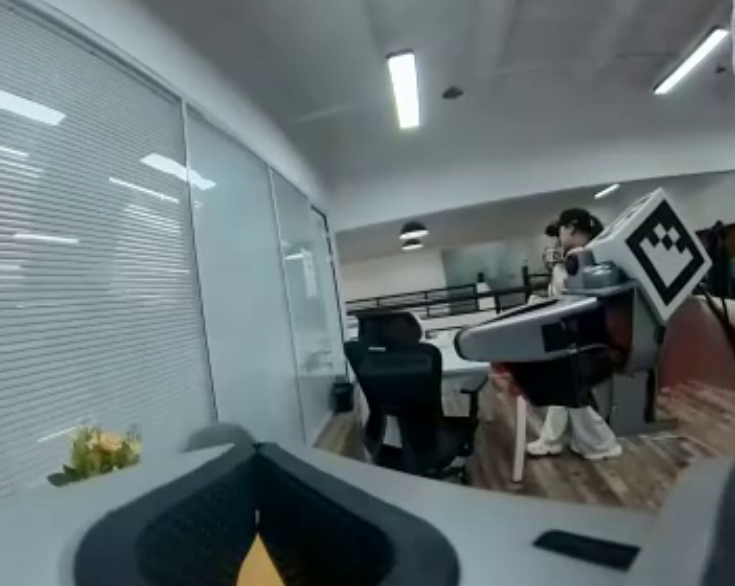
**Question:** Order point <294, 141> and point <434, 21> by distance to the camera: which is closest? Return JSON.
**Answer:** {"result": "point <434, 21>"}

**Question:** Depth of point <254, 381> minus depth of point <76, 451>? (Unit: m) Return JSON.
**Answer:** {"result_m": 1.35}

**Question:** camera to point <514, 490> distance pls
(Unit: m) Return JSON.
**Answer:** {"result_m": 1.76}

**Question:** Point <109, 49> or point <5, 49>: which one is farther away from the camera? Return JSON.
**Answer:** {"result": "point <109, 49>"}

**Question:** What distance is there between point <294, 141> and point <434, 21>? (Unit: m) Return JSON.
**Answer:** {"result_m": 1.92}

